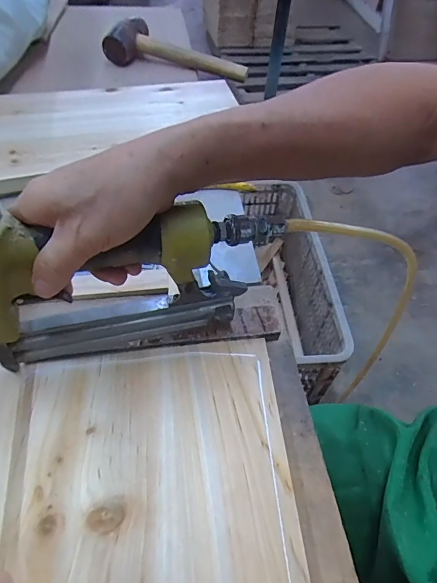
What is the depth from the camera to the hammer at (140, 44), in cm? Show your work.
Edges: (102, 48), (247, 67)
True size across the line of sight ~ 29.4 cm
Size in the image = sqrt((247 - 102)**2 + (67 - 48)**2) = 146 px
Focal length ~ 390 px
Depth = focal length * true size / size in the image = 390 * 29.4 / 146 = 78.5 cm
